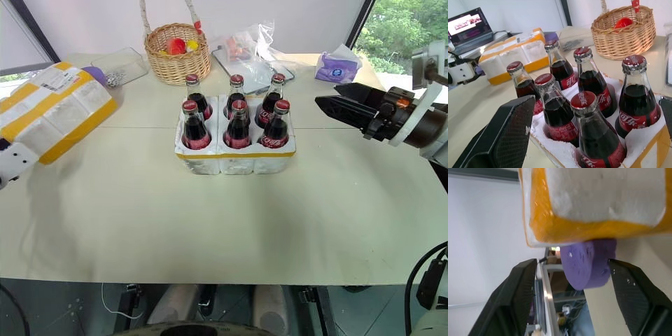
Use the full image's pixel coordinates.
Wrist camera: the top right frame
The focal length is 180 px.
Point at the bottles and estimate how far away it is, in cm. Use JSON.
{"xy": [594, 132], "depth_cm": 17.5}
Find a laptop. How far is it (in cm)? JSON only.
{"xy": [467, 23], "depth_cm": 148.1}
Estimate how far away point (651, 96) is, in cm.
20.9
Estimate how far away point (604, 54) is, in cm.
54.6
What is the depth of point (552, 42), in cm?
31.5
